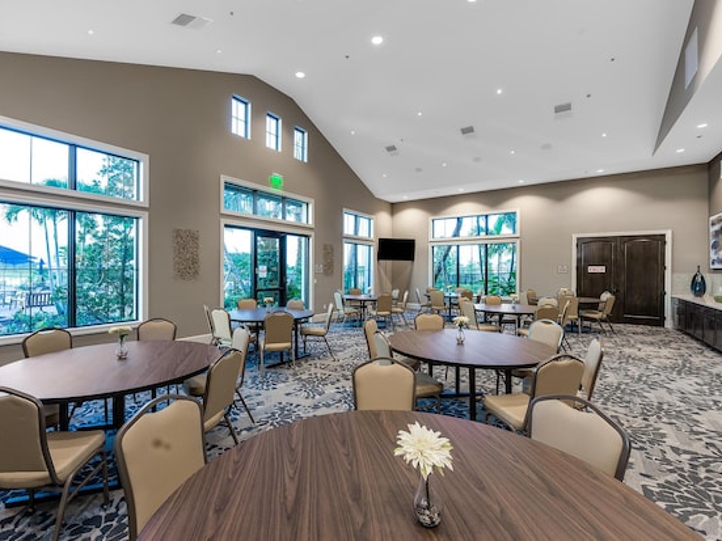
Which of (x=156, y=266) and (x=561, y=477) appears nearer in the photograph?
(x=561, y=477)

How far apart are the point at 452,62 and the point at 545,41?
1.51 m

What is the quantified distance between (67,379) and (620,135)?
10.3 m

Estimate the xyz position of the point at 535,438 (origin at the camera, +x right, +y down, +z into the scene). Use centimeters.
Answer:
(89, 86, 186)

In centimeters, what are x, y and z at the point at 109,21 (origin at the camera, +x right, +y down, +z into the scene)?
(-328, -324, 436)

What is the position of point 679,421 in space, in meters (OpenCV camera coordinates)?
(3.22, 1.53, 3.79)

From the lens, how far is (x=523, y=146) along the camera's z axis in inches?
350

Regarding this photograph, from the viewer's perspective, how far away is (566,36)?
5.85 meters

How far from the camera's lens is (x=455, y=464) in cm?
140

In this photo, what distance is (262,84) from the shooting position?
7945mm

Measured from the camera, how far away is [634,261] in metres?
9.75

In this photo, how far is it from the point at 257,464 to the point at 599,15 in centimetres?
724

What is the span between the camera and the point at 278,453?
1.44m

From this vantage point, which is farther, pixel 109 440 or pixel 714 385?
pixel 714 385

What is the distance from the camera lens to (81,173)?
5147mm

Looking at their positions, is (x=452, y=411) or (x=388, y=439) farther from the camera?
(x=452, y=411)

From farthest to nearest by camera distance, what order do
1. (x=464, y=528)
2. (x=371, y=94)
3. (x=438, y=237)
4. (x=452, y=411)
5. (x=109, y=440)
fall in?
(x=438, y=237), (x=371, y=94), (x=452, y=411), (x=109, y=440), (x=464, y=528)

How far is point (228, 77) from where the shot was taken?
7.12 meters

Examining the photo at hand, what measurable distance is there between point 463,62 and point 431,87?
2.92 ft

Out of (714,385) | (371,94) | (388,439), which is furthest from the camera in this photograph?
(371,94)

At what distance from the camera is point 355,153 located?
409 inches

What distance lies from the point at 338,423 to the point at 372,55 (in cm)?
687

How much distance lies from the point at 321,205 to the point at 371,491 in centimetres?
907
